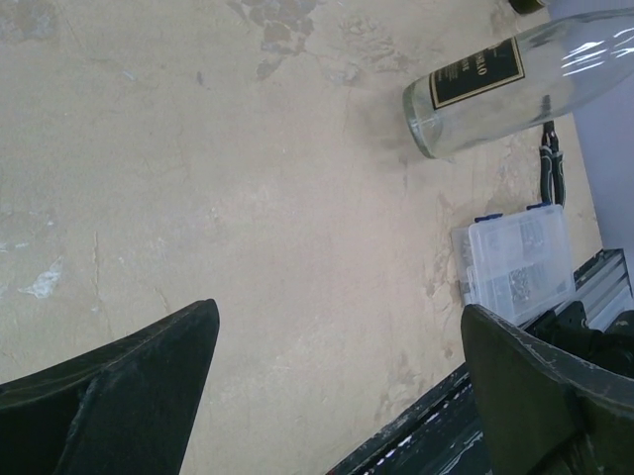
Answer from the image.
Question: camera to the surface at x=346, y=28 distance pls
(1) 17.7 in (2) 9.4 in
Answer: 1

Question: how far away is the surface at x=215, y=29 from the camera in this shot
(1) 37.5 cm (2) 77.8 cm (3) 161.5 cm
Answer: 1

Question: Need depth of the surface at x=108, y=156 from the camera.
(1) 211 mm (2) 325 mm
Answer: 2

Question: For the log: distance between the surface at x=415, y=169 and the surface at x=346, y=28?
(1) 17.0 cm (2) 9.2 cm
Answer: 1

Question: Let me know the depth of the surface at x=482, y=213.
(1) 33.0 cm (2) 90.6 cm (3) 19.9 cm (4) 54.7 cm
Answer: 4

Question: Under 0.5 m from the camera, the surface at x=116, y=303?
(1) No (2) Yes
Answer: 2

